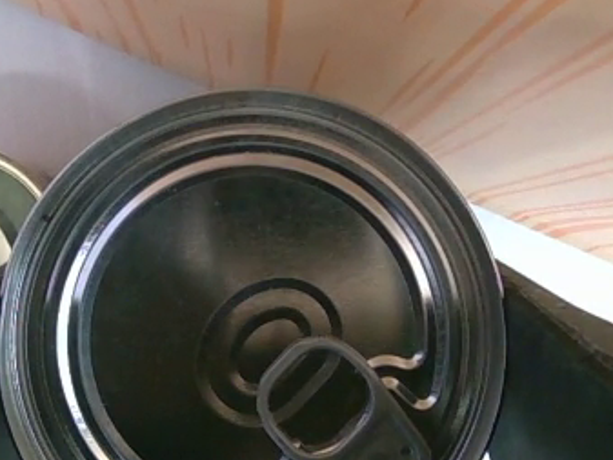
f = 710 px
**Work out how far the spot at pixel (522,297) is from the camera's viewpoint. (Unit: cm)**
approximately 11.9 cm

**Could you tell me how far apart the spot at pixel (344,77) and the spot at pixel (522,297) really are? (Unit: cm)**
approximately 6.0 cm

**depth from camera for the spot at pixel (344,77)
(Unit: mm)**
approximately 150 mm

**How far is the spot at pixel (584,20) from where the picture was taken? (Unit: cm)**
approximately 8.7 cm

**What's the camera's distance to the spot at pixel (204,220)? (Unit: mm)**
approximately 116 mm

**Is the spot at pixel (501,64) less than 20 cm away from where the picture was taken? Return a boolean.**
true

